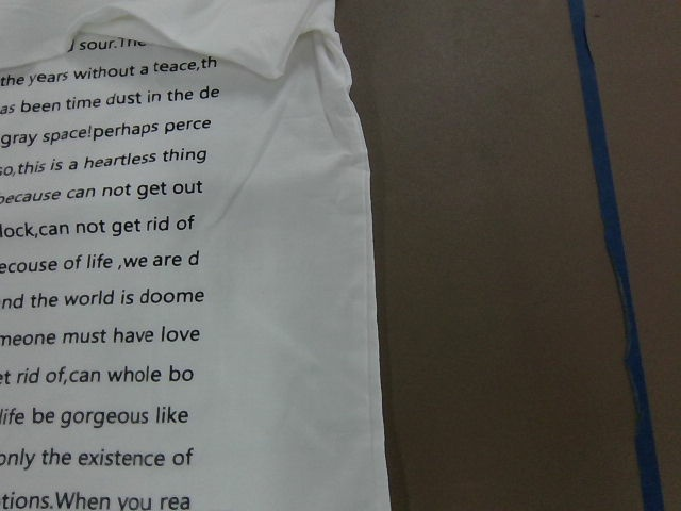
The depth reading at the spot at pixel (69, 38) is 343 millimeters.
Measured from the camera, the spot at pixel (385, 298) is 284 millimeters away.
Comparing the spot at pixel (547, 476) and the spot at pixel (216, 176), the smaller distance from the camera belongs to the spot at pixel (547, 476).
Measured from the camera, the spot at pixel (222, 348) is 283 millimeters away.
